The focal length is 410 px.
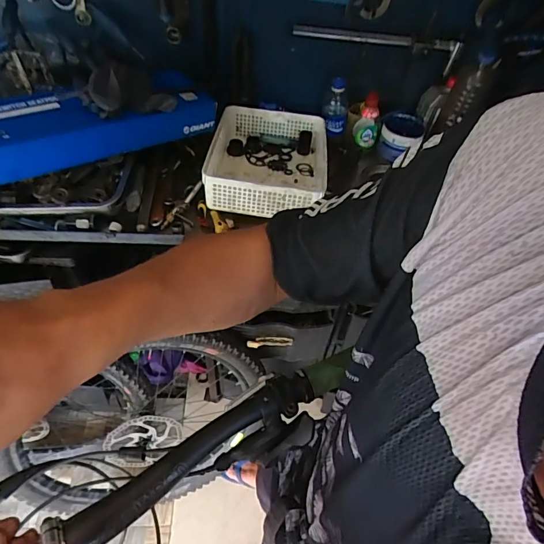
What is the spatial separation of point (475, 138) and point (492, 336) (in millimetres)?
118

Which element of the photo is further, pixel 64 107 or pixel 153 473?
pixel 64 107

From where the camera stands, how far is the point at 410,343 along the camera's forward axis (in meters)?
0.255

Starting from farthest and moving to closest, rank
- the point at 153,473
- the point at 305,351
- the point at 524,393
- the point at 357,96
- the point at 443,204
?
the point at 305,351 → the point at 357,96 → the point at 153,473 → the point at 443,204 → the point at 524,393

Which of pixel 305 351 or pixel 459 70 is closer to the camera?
pixel 459 70

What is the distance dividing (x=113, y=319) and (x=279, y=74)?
3.080ft

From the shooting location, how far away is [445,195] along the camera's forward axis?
245 millimetres

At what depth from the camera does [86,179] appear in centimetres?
78.0

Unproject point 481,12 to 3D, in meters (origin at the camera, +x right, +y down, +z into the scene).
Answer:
(0.448, -0.555, 0.869)

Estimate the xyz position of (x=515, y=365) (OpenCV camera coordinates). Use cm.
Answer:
(11.5, 4.4, 19.2)

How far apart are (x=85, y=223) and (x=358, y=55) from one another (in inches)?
28.49

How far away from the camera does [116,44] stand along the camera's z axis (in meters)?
0.893

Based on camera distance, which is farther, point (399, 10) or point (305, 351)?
point (305, 351)

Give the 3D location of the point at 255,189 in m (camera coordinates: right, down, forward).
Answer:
(-0.033, -0.159, 0.781)

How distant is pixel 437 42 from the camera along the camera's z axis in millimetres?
922

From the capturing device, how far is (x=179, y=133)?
0.865m

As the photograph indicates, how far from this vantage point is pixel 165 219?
0.838 meters

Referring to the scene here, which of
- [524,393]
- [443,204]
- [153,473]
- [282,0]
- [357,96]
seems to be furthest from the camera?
[357,96]

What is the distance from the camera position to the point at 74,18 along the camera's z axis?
862 mm

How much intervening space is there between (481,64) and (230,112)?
560mm

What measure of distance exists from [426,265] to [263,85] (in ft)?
2.988

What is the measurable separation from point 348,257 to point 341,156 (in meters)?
0.771

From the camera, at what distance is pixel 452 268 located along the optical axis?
0.780 ft
